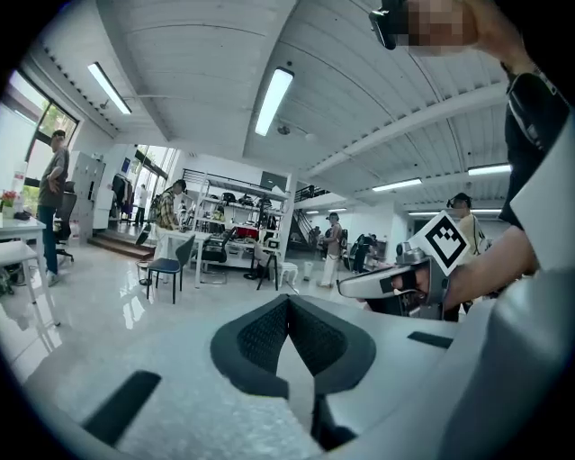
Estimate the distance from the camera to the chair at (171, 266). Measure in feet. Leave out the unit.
4.2

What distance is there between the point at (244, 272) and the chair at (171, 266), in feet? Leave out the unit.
5.8

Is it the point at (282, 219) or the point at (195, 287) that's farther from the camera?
point at (282, 219)

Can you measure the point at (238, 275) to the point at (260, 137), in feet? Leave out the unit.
9.7

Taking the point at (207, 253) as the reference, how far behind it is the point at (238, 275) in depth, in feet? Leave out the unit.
1.4

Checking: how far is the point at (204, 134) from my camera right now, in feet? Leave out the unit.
7.8

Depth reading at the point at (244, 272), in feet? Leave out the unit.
9.5

